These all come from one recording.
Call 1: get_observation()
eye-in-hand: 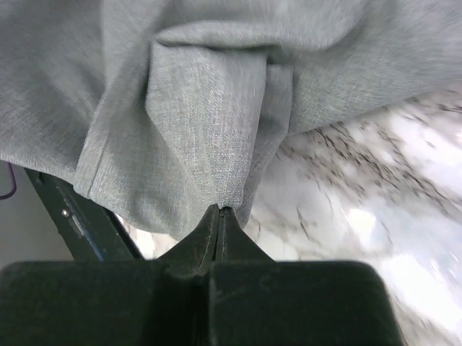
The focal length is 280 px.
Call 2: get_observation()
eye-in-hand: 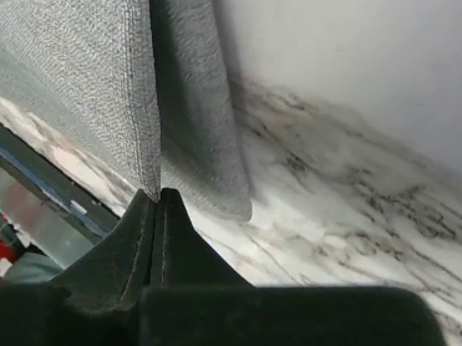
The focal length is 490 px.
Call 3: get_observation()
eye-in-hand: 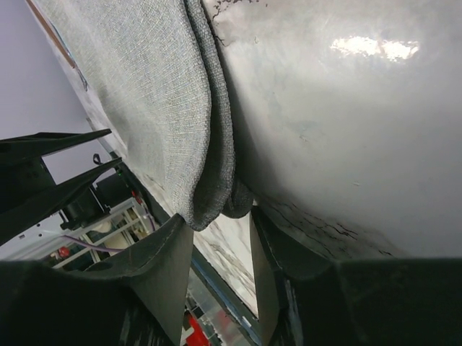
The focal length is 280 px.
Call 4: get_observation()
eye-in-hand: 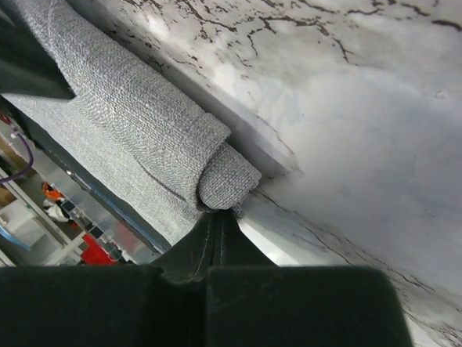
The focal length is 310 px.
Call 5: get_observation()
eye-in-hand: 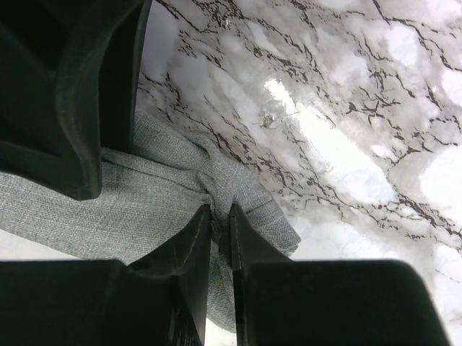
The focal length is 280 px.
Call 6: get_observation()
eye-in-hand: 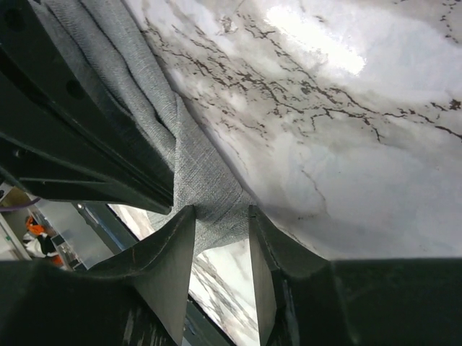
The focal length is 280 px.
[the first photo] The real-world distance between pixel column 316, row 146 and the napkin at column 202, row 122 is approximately 95 millimetres.
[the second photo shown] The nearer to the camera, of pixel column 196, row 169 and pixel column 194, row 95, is pixel column 194, row 95.
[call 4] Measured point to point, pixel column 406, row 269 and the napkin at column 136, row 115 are 101 millimetres apart.
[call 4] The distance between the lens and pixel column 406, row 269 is 97 millimetres.
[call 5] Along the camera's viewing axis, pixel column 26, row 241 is 167 millimetres out.
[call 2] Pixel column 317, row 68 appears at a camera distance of 106 millimetres.
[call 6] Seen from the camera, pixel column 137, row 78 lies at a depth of 152 millimetres.
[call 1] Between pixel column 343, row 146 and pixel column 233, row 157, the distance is 94 millimetres.
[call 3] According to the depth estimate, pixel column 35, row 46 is 636 millimetres from the camera.
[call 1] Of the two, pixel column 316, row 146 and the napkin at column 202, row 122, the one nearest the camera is the napkin at column 202, row 122.
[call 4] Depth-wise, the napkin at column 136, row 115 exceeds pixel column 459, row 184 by 37 millimetres.
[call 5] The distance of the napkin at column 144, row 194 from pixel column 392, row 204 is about 137 millimetres.
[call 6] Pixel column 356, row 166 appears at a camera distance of 104 millimetres.
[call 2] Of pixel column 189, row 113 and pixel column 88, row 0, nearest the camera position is pixel column 88, row 0.
